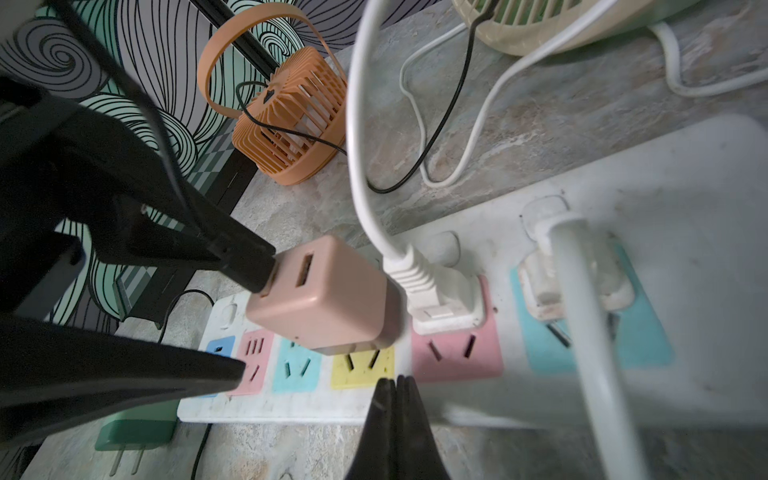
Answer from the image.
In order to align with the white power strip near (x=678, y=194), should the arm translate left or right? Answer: Right
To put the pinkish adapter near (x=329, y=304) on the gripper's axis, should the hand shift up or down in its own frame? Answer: Up
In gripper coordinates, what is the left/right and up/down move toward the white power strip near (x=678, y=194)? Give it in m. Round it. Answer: 0.09 meters to the right, 0.06 meters up
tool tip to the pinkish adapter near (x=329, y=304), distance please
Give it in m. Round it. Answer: 0.04 meters
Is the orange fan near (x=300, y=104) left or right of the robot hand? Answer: Left
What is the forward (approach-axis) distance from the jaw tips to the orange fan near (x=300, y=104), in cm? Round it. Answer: 23 centimeters
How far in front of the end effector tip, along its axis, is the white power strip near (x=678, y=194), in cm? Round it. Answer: 2 centimeters
